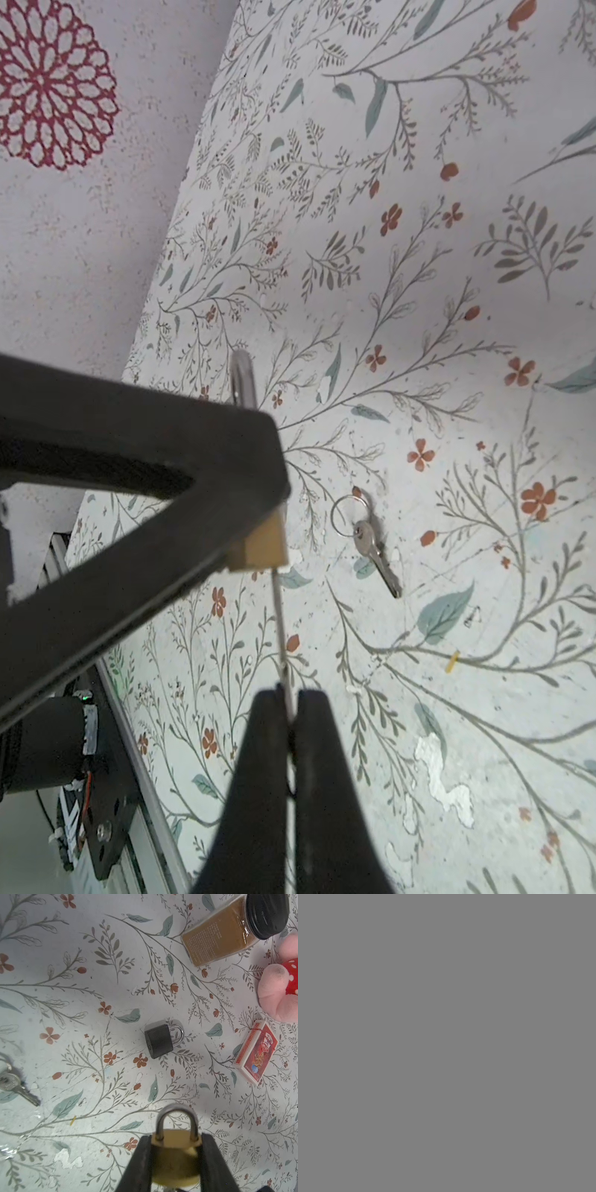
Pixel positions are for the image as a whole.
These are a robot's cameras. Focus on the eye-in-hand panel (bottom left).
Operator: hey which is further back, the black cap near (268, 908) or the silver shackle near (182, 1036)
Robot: the silver shackle
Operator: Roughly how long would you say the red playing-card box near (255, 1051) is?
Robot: ~9.2 cm
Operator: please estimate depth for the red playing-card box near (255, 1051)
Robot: ~29.9 cm
